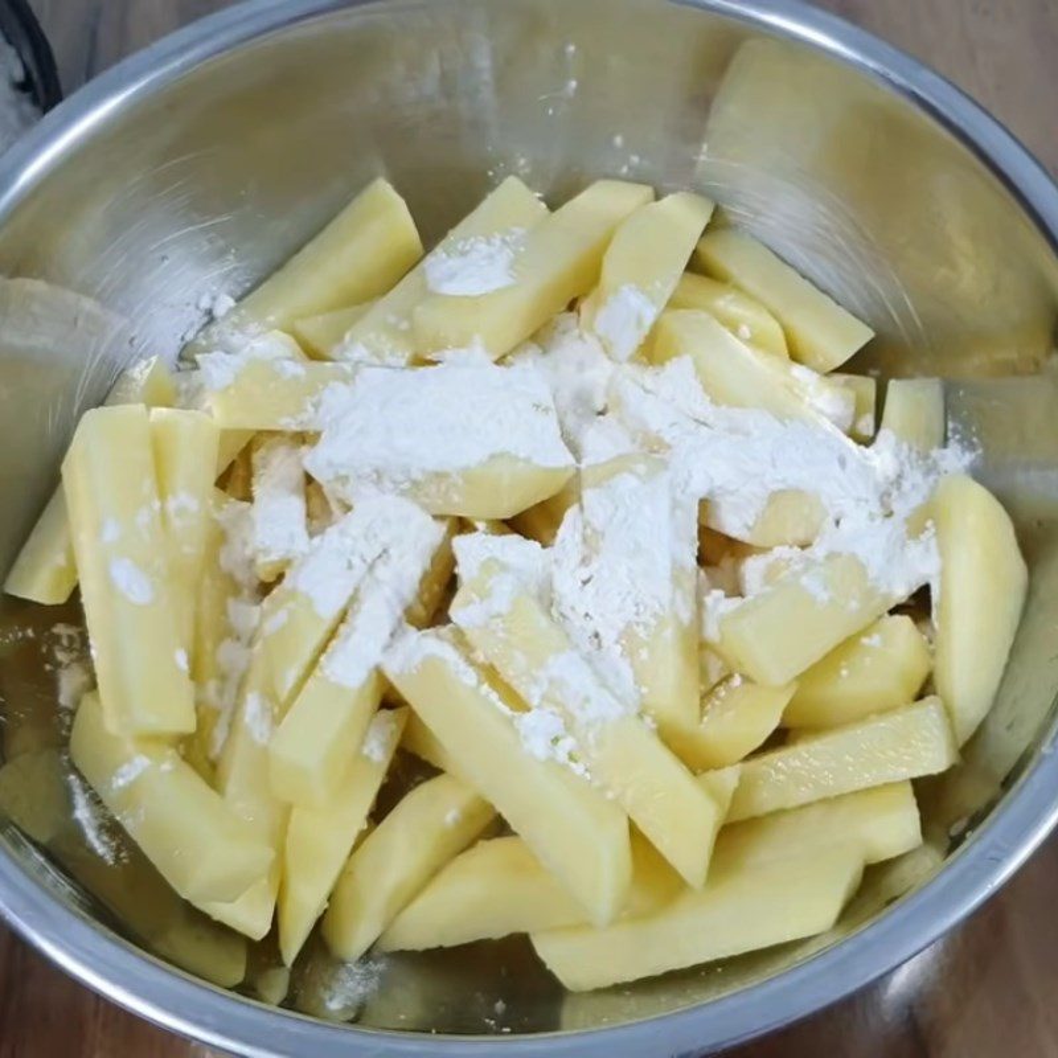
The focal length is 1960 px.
1. Calculate the distance from the yellow potato wedge at (126, 574) to the peeled potato at (709, 921). Tell me briefly.
Straight line: 14.7 centimeters.
2. Tell me the distance from the viewpoint to the peeled potato at (709, 921). Tell me briefly.
Somewhere near 40.7 centimeters.
3. How far does the camera sit from the yellow potato wedge at (126, 574)? Tell me briefly.
Maybe 43.1 centimeters.
4. is the camera less than 20 centimeters away from the surface at (948, 233)
no
5. What depth does the camera see the surface at (474, 253) at? Answer in a sentence.
The camera is 48.7 centimeters from the surface at (474, 253).
